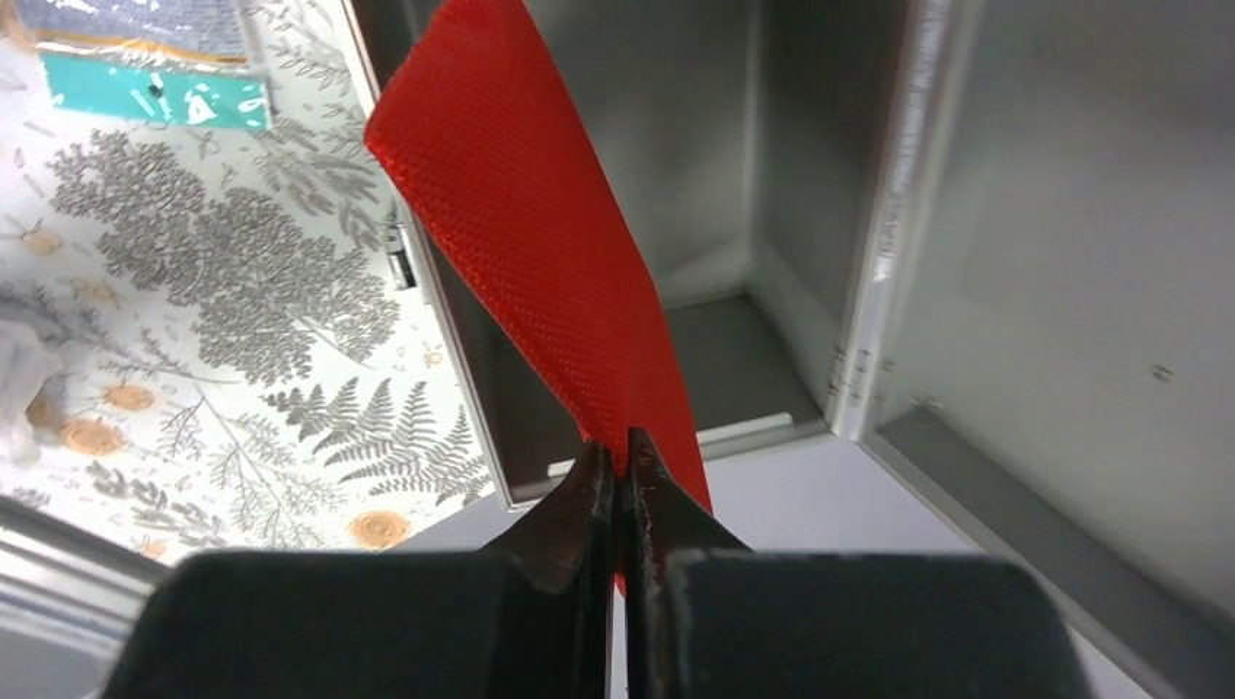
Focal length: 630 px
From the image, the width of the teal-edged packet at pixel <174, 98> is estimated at 1.9 cm.
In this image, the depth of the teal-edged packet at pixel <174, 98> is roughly 24.8 cm.
